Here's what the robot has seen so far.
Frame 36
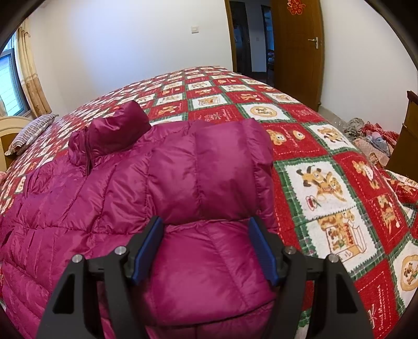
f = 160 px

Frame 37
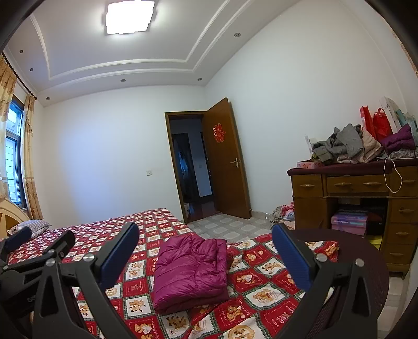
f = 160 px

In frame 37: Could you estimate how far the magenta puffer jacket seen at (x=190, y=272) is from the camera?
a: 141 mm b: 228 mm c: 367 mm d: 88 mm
c

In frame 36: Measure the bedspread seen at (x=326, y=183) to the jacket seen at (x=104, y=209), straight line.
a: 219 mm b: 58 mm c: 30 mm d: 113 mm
a

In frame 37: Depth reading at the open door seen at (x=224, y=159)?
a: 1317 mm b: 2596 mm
b

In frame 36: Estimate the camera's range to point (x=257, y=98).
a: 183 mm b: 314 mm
b

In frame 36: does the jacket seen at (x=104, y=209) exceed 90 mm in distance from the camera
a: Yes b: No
a

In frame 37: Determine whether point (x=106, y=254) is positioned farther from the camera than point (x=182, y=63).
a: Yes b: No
b

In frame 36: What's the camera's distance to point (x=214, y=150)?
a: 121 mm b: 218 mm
a

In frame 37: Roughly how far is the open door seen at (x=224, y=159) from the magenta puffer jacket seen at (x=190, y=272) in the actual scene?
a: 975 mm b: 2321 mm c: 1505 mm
b

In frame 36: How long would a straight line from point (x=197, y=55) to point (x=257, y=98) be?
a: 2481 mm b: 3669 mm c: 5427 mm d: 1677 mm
d

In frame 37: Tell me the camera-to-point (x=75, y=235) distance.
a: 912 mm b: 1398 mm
a

